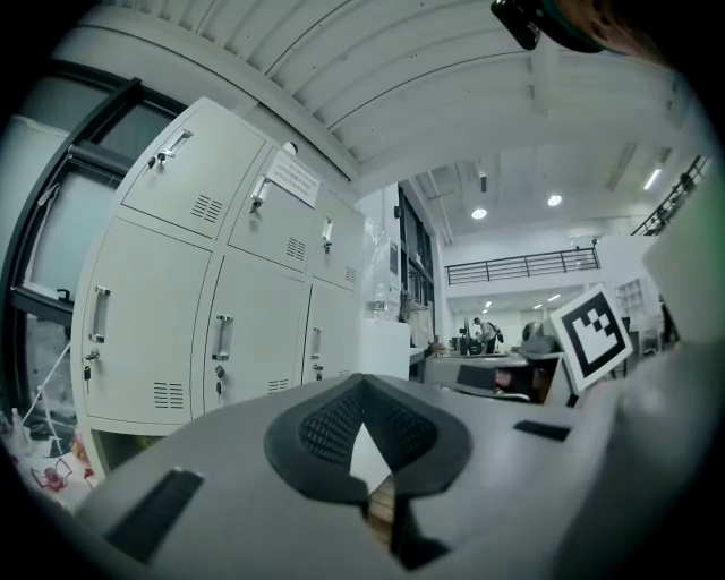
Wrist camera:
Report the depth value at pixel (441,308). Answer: 5.141 meters
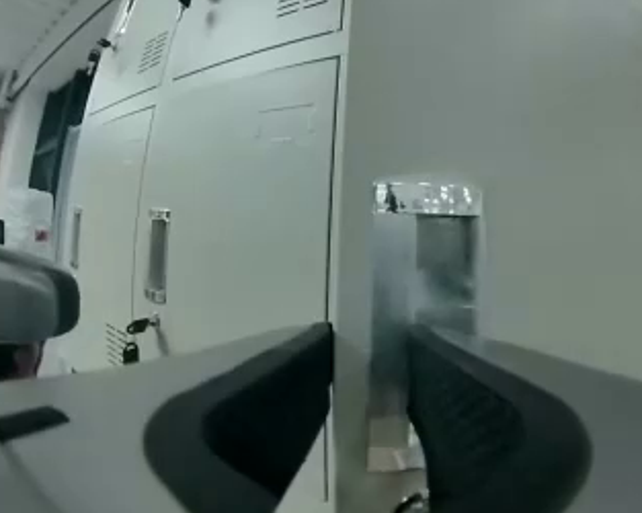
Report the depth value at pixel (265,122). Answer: 0.286 meters
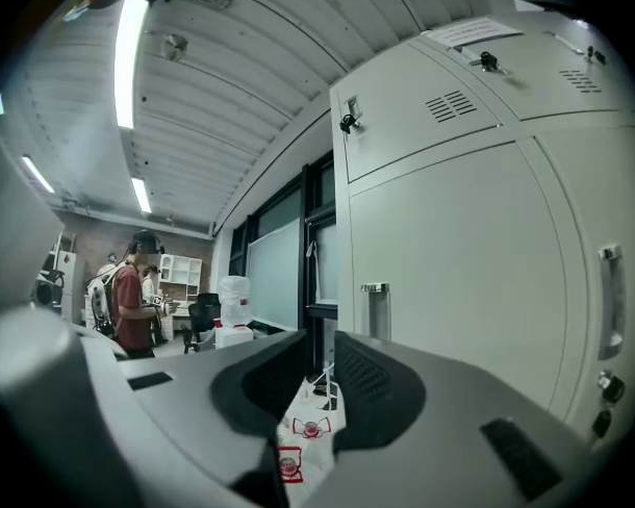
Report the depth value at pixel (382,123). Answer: 0.230 meters
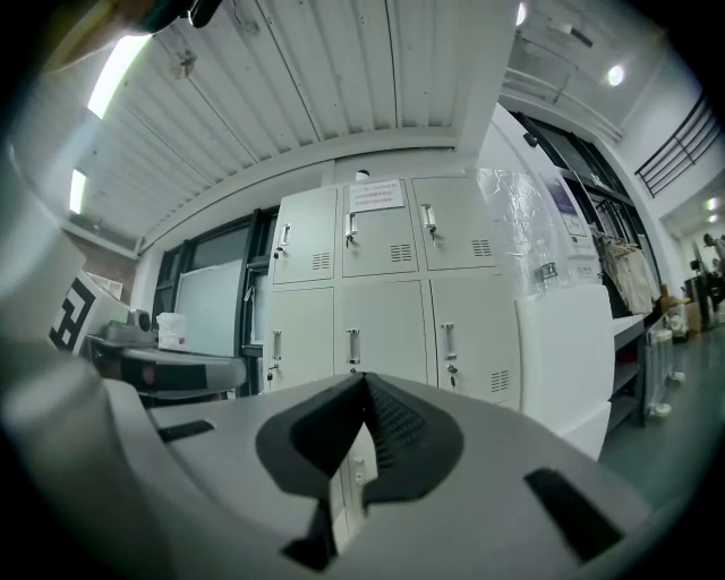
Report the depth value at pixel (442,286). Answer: 0.525 meters
